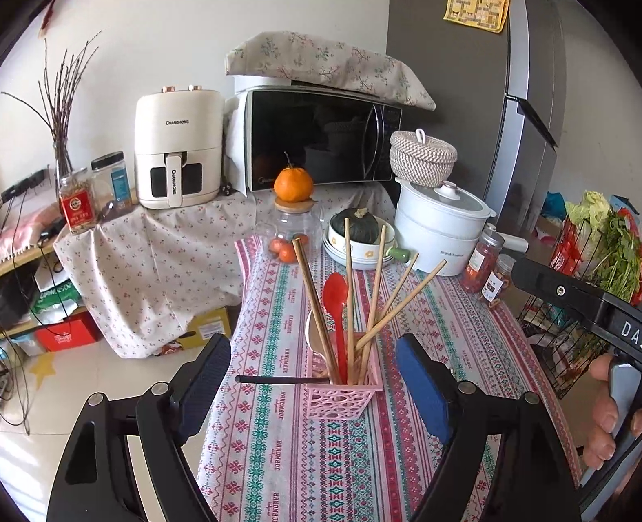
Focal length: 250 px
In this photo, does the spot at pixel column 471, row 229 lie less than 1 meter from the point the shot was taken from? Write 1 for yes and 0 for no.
1
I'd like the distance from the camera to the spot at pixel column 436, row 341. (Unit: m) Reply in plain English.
Somewhere near 0.402 meters.
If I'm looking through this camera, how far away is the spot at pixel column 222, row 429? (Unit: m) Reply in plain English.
About 0.244 meters from the camera.
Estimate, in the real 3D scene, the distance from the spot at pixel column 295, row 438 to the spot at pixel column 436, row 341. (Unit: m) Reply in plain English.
I'd say 0.294 meters.
